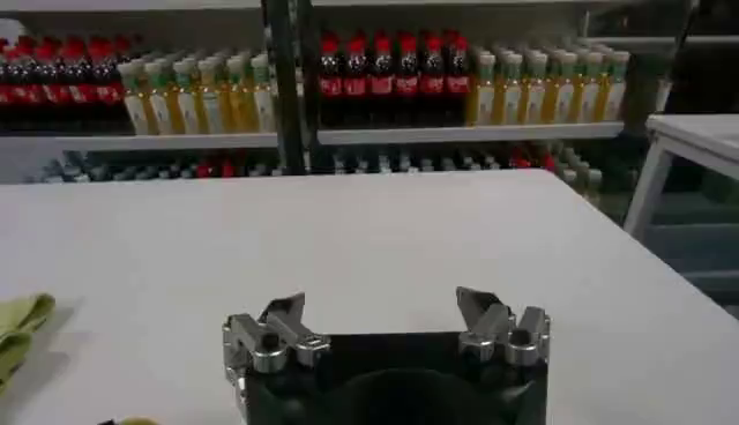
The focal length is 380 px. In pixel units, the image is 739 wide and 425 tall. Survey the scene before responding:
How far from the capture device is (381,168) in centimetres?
119.1

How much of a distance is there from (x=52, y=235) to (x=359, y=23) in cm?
107.4

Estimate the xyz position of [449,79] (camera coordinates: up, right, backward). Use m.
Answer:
(0.387, 0.208, -1.049)

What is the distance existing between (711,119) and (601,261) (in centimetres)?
81.3

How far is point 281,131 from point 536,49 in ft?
2.537

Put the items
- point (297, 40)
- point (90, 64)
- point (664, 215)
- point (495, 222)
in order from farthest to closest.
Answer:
point (664, 215) > point (90, 64) > point (297, 40) > point (495, 222)

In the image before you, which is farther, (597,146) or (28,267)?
(597,146)

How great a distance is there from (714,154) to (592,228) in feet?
1.822

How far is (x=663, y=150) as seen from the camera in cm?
93.0

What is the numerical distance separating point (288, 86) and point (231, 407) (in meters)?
0.840

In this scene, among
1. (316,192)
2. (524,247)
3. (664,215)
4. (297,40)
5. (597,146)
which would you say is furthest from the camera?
(664,215)

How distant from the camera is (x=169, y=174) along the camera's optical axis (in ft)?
4.002

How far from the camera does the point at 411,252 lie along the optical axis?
43.4 centimetres

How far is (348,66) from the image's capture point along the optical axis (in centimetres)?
104.0

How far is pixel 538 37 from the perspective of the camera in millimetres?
1310

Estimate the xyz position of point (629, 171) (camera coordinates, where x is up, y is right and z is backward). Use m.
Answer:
(0.142, 0.749, -1.110)

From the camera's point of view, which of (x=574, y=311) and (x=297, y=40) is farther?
(x=297, y=40)

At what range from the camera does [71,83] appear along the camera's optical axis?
3.412 ft

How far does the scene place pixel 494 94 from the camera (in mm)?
1067

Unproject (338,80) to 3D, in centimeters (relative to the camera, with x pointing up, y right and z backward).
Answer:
(38.3, -9.7, -104.7)

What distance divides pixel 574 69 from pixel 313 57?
27.94 inches

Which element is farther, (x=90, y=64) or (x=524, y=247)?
(x=90, y=64)

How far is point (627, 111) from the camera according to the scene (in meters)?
1.076
